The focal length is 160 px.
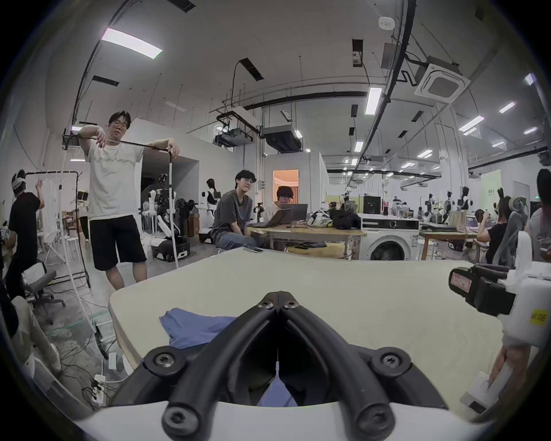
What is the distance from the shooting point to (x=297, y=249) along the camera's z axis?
187.8 centimetres

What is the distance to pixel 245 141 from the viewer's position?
5.76m

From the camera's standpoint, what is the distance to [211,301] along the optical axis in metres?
0.55

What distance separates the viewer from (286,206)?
66.84 inches

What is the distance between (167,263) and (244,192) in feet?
6.08

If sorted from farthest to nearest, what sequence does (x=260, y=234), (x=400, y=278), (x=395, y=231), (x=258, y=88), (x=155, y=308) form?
(x=258, y=88), (x=260, y=234), (x=395, y=231), (x=400, y=278), (x=155, y=308)

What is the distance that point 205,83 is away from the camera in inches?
158.85

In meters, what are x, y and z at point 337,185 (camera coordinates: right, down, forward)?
(3.201, -1.844, 7.946)

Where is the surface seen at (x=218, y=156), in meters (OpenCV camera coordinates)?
(-2.021, -2.288, 5.277)

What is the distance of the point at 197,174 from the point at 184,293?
15.835 feet

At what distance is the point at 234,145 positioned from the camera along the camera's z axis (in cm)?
601.0

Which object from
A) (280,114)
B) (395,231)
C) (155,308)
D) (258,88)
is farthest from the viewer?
(280,114)

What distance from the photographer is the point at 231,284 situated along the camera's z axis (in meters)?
0.69

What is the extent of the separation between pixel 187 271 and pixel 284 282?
52.3cm

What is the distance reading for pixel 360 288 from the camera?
0.65 metres

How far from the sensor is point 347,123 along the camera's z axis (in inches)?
257.67

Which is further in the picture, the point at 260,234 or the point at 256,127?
the point at 256,127

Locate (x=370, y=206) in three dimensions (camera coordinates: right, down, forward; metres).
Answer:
(4.500, -0.685, 6.935)

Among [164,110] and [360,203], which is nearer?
[164,110]

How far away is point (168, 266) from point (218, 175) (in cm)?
393.2

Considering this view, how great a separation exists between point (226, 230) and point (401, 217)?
1786 millimetres

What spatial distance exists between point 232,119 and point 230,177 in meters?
2.19

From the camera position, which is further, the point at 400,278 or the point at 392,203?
the point at 392,203
